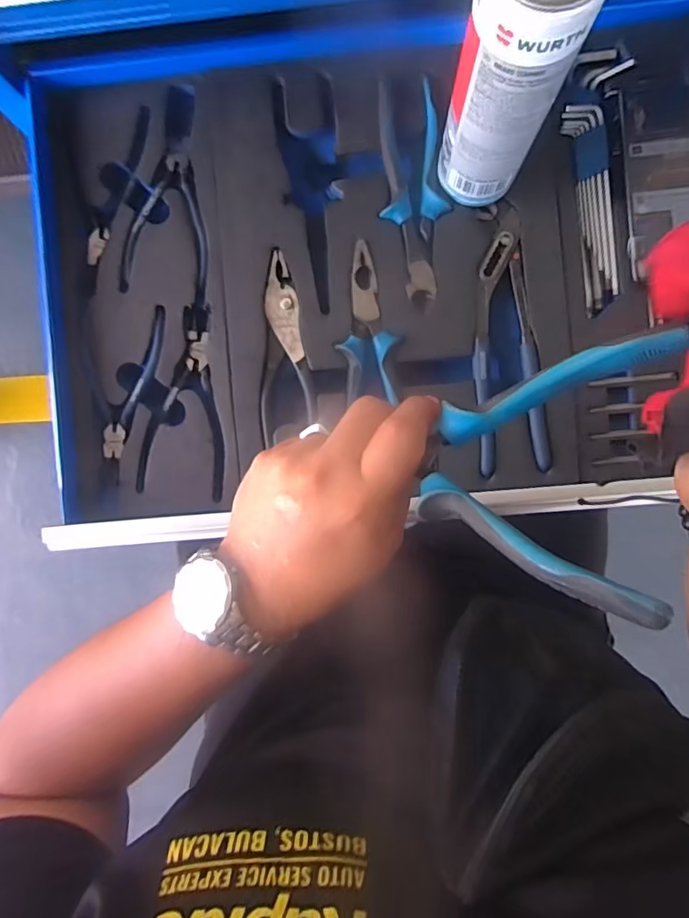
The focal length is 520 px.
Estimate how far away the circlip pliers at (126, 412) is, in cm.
46.3
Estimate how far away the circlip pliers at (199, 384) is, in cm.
46.2
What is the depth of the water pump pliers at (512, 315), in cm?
44.1
